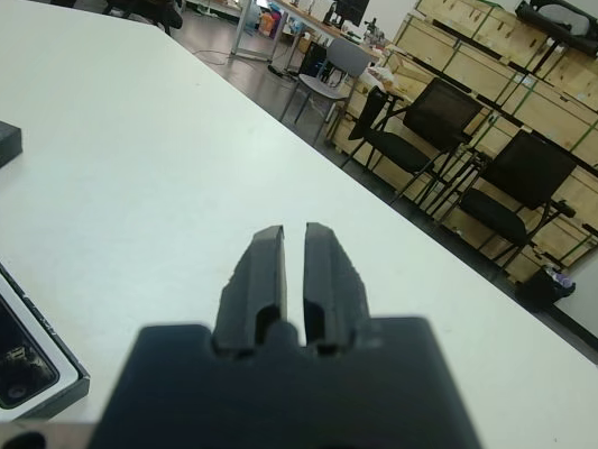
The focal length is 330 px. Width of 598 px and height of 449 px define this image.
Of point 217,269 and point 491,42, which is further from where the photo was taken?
point 491,42

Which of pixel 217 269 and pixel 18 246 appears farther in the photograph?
pixel 217 269

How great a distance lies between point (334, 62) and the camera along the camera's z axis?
252.5 centimetres

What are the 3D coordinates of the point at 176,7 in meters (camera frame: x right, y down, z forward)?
(-0.841, -1.491, 2.361)

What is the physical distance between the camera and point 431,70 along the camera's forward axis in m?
2.522

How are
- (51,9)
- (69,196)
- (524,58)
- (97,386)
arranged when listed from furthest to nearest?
(524,58), (51,9), (69,196), (97,386)

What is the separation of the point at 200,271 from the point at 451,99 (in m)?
2.357

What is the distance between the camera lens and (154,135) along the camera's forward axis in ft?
1.490

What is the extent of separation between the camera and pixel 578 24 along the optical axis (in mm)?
1965

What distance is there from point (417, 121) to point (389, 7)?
157.8cm

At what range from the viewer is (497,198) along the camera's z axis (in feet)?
6.995

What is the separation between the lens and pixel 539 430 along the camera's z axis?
329mm

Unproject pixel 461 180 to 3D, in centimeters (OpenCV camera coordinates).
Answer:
(104.1, -28.2, 217.2)

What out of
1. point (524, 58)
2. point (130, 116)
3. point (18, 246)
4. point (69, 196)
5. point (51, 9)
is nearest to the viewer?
point (18, 246)

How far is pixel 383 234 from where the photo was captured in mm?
512

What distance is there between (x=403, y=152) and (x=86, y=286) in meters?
2.040

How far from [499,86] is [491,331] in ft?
7.743

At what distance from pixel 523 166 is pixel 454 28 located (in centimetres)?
111.9

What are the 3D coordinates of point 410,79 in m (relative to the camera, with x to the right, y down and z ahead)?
(0.829, -1.082, 2.575)

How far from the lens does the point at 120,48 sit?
2.132ft

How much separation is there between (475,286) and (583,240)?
6.813 feet

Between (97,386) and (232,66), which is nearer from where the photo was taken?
(97,386)

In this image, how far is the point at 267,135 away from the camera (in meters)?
0.621
